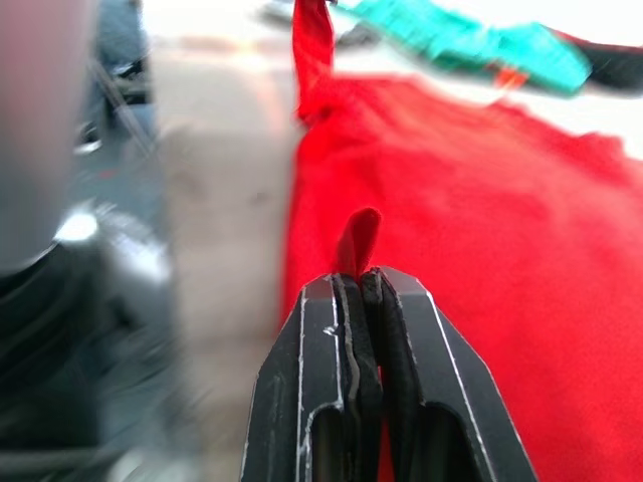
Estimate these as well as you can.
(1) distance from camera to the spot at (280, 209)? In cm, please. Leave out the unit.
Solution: 19.1
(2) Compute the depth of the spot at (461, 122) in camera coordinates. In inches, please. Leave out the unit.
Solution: 11.3
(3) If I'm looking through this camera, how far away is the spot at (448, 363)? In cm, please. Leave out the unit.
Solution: 6.2
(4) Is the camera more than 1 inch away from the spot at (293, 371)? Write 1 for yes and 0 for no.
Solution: 1
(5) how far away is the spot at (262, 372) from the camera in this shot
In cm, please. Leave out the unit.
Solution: 6.3
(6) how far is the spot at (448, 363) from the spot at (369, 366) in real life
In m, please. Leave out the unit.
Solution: 0.013
